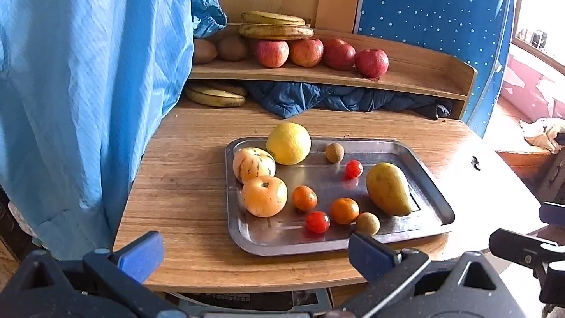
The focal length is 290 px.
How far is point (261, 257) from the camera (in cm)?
26.9
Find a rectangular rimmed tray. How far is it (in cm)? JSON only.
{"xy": [433, 192], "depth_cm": 35.1}
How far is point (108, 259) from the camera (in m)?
0.09
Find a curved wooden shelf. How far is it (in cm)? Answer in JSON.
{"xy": [421, 77], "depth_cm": 57.7}
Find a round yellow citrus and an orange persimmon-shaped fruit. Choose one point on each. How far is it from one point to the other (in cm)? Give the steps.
Round yellow citrus: pixel (289, 143), depth ≈ 35.7 cm
Orange persimmon-shaped fruit: pixel (264, 196), depth ≈ 28.7 cm
Offset in the image plane ≈ 6.6 cm
Depth offset = 35.7 - 28.7 = 7.0 cm
Total distance = √(offset in the image plane² + depth offset²) = √(6.6² + 7.0²) = 9.6 cm
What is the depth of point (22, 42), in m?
0.22
